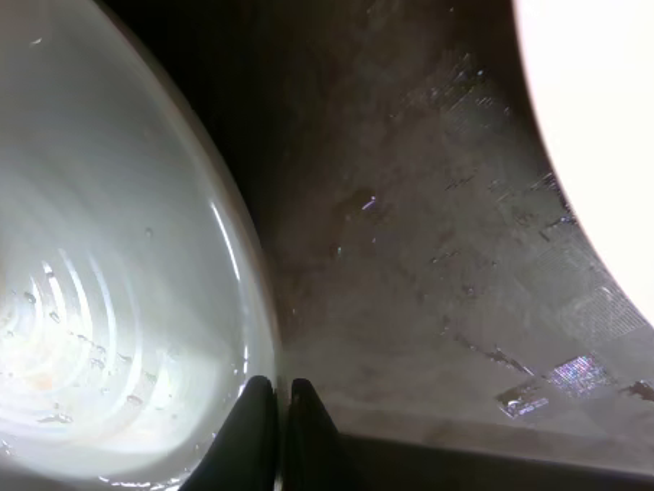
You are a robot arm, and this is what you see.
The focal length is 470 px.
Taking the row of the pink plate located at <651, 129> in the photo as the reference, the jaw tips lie below it.
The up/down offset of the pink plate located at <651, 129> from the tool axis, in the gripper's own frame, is 5.7 cm up.
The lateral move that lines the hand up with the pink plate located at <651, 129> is 5.1 cm right.
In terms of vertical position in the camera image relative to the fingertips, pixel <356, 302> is further up.
